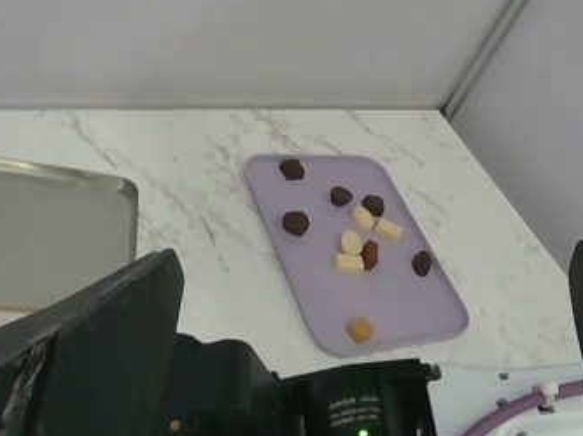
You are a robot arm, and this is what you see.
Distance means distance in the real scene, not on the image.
Q1. Pixel x=48, y=300 from pixel x=443, y=86, distance?
A1. 76.3 centimetres.

Q2. Please tell me the depth of pixel x=484, y=293 as seen from the camera.
A2. 89.7 centimetres.

Q3. Please determine whether pixel x=442, y=286 is closer to the camera than pixel x=48, y=300.
A3. No.

Q4. Tell me the distance from the camera to pixel x=443, y=86.
A4. 117.5 centimetres.

Q5. Which is more close to camera, pixel x=205, y=415 or pixel x=277, y=25?
A5. Pixel x=205, y=415.

Q6. I want to know how far pixel x=442, y=286 is from pixel x=256, y=232.
A6. 24.9 centimetres.

Q7. Pixel x=256, y=232 — depth?
A7. 83.3 centimetres.

